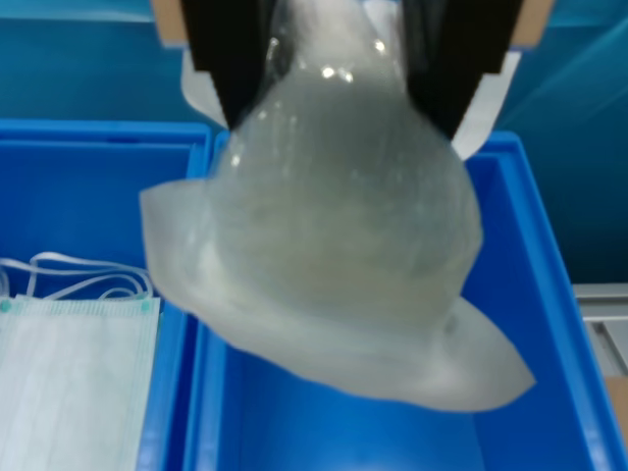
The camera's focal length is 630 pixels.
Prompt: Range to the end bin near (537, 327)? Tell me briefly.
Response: The distance between the lens and the end bin near (537, 327) is 0.27 m.

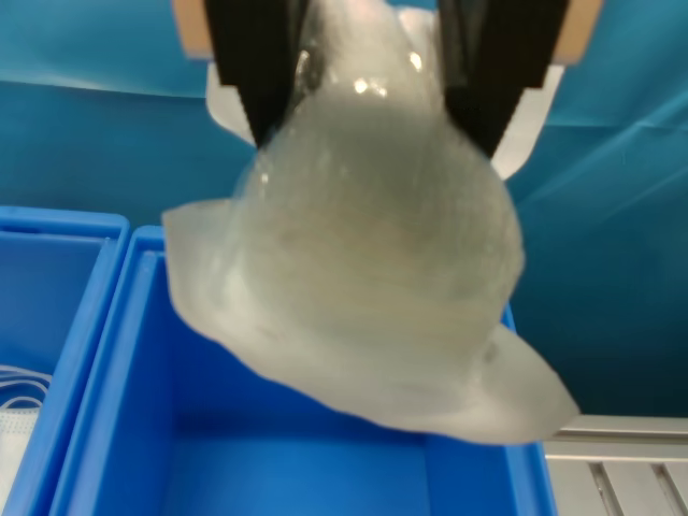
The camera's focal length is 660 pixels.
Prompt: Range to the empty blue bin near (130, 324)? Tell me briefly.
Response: The distance between the lens and the empty blue bin near (130, 324) is 0.24 m.

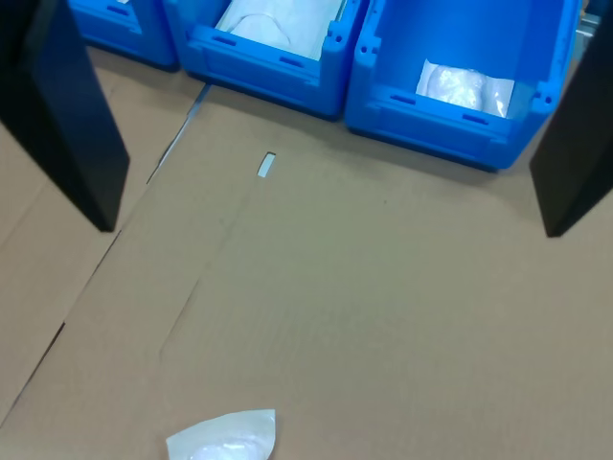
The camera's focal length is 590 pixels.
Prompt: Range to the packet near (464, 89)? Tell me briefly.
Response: The distance between the lens and the packet near (464, 89) is 0.52 m.

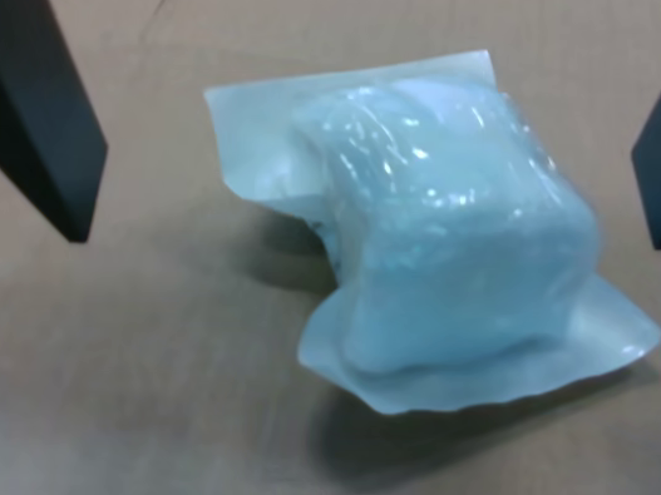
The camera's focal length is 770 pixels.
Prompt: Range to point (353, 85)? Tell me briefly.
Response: The distance between the lens and point (353, 85) is 0.17 m.

